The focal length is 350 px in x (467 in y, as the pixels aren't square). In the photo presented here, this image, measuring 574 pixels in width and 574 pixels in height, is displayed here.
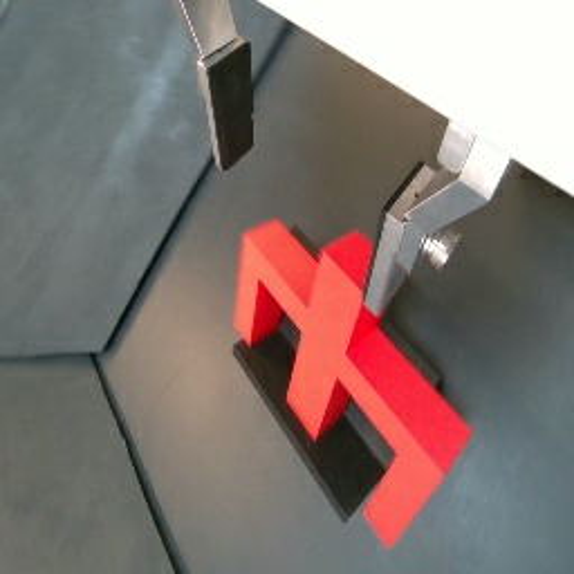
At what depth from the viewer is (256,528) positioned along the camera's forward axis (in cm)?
27.1

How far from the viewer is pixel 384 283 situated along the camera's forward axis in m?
0.122

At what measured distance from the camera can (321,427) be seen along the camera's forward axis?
0.740ft

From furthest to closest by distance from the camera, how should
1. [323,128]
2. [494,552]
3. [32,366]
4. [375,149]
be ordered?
[32,366] > [323,128] > [375,149] > [494,552]

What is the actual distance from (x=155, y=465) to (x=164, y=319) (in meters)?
0.105

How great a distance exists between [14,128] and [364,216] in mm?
335

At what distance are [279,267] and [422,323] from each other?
0.344ft

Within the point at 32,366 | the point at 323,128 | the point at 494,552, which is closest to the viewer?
the point at 494,552

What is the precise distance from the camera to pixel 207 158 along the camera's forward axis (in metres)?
0.351

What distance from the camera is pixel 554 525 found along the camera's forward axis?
0.191 m

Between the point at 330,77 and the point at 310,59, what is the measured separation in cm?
2.9

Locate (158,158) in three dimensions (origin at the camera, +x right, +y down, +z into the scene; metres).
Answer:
(-0.122, -0.096, 0.346)

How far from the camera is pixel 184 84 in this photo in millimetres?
336

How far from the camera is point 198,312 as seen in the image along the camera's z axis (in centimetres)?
33.6

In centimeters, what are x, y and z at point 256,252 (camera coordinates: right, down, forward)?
(-1.6, -1.7, 22.8)

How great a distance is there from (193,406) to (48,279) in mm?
189

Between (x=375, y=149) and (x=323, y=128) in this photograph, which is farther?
(x=323, y=128)

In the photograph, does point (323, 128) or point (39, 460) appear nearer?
point (323, 128)

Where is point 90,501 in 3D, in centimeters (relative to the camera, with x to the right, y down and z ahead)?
(-17.1, 14.5, 31.2)

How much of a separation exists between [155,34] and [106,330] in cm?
22.9

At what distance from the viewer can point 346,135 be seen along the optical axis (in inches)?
11.54

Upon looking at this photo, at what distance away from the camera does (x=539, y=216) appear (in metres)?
0.219

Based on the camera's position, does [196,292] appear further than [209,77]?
Yes
